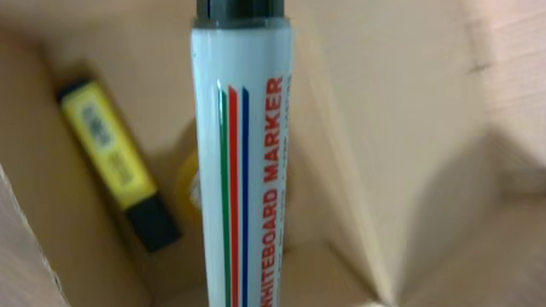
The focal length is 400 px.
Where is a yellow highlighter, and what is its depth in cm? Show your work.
Position in the image: (87, 108)
Endpoints: (73, 84), (165, 244)
Size in pixels = √((165 − 73)² + (244 − 84)²) = 185 px
Actual size ≈ 11.4 cm
Distance from the camera = focal length × actual size ÷ size in pixels = 400 × 11.4 ÷ 185 = 24.6 cm
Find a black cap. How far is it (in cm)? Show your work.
Position in the image: (233, 0)
Endpoints: (197, 3), (283, 3)
Size in pixels = 283 − 197 = 86 px
Actual size ≈ 1.3 cm
Distance from the camera = focal length × actual size ÷ size in pixels = 400 × 1.3 ÷ 86 = 6.0 cm
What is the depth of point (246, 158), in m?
0.064
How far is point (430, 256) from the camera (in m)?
0.201
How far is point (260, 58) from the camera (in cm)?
5.8
